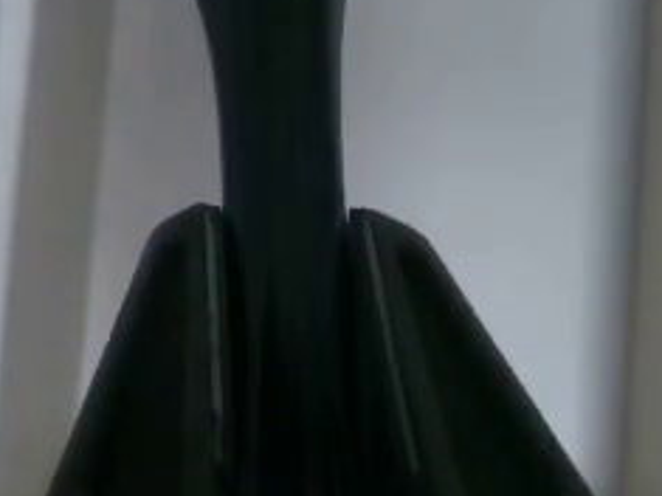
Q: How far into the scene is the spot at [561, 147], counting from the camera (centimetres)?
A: 56.9
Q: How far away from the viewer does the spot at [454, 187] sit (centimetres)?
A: 57.4
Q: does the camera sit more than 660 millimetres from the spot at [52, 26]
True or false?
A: False
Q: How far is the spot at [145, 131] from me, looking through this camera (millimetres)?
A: 566
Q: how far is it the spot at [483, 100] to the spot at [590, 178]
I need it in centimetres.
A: 7.9
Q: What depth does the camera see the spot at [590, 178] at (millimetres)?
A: 568
